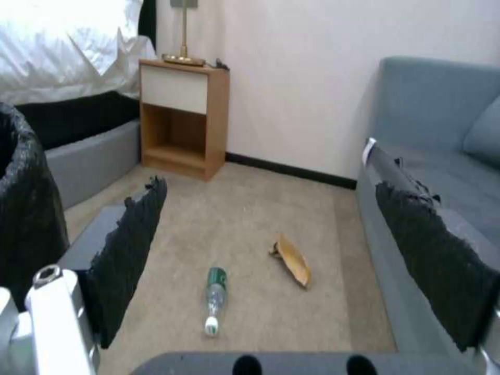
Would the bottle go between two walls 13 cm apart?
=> yes
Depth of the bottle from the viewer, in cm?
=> 68 cm
